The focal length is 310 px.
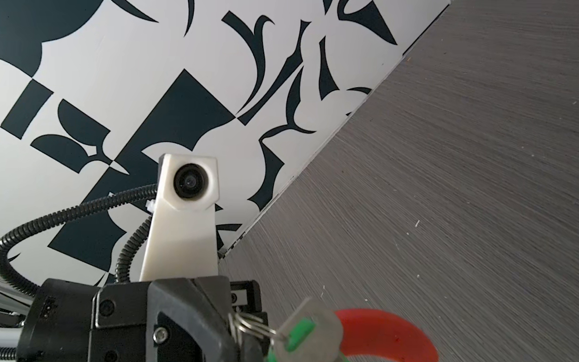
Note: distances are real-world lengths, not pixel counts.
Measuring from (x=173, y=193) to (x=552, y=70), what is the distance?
1.678 feet

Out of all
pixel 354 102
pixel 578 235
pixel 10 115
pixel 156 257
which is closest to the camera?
pixel 156 257

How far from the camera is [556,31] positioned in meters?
0.485

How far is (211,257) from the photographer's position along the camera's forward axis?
18.3 cm

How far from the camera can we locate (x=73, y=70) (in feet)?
1.464

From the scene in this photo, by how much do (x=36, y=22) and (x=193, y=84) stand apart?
0.812 ft

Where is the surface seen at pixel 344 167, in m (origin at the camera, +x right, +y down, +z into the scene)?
(0.093, -0.022, 0.589)

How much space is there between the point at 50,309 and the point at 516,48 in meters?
0.635

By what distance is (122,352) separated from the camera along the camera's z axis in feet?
0.507

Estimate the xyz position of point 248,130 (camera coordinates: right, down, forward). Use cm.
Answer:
(-9.0, -9.7, 63.8)

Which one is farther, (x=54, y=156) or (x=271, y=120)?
(x=271, y=120)

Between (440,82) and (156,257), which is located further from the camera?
(440,82)

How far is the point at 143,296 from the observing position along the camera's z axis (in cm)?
15.8

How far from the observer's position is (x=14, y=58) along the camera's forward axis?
40.3 cm

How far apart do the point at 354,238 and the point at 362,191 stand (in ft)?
0.252

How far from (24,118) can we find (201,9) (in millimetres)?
335

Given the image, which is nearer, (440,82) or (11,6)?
(11,6)

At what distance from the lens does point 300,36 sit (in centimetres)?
59.5

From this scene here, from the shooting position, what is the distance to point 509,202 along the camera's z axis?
0.413 meters

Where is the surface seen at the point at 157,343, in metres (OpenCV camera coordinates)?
(-0.064, 0.073, 0.144)

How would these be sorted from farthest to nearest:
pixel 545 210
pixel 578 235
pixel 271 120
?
pixel 271 120
pixel 545 210
pixel 578 235

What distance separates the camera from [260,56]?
58.0 cm

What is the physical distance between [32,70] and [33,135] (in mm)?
102
